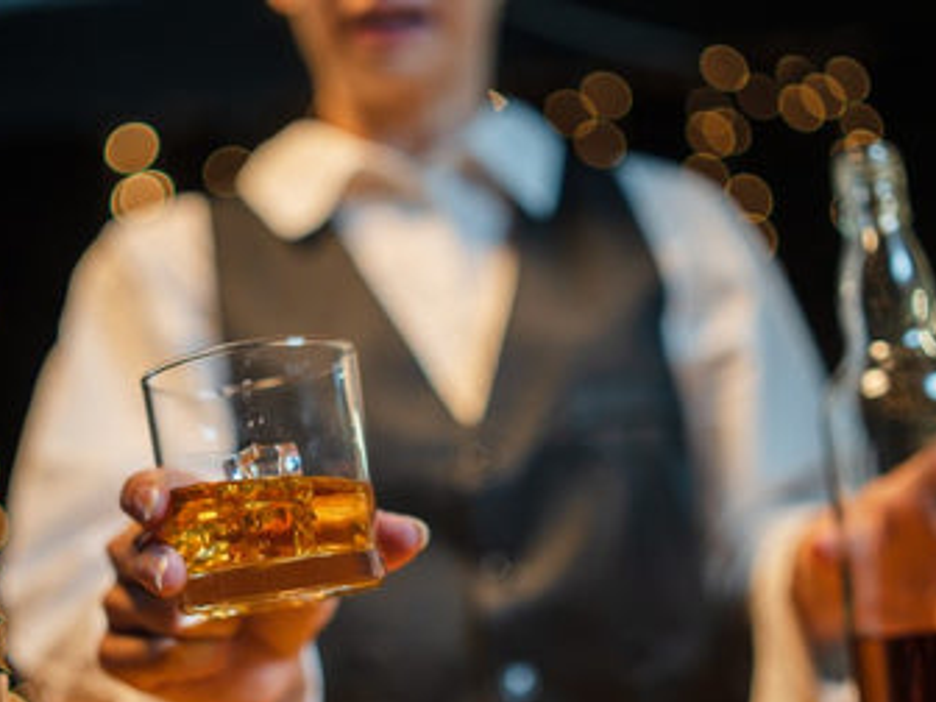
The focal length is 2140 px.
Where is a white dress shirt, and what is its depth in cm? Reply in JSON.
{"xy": [452, 338], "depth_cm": 120.8}
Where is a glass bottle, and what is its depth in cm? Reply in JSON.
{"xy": [920, 530], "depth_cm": 85.2}
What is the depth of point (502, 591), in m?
1.149
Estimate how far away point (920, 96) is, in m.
1.545
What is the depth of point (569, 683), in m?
1.183
